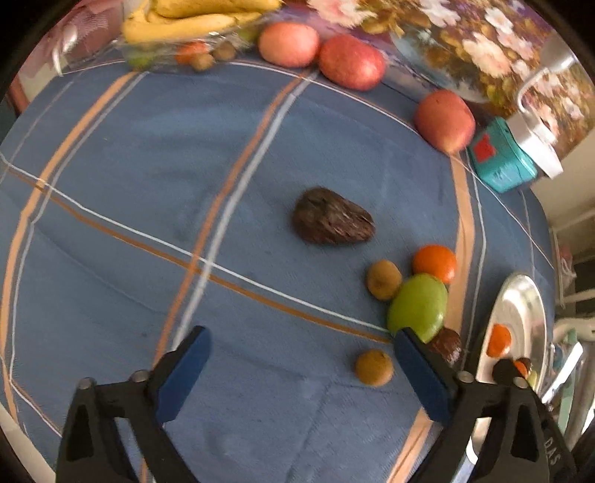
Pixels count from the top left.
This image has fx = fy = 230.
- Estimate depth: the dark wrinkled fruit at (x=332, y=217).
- 129 mm
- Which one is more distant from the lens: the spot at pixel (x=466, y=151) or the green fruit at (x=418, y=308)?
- The spot at pixel (x=466, y=151)
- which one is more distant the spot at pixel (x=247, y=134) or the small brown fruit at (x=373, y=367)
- The spot at pixel (x=247, y=134)
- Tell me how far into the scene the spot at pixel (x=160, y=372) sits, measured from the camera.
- 63 mm
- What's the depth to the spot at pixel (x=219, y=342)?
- 126 mm
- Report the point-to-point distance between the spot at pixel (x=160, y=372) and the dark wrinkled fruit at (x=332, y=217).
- 115 mm
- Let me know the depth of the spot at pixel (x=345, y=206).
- 139 mm
